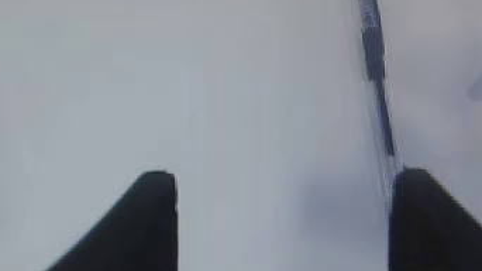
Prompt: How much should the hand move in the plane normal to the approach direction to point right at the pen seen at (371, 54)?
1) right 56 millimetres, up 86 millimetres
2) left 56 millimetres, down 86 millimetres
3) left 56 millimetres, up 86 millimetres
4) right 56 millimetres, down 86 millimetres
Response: 4

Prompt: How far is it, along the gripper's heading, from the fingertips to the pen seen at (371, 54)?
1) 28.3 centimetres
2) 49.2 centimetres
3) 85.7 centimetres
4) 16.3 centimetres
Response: 1

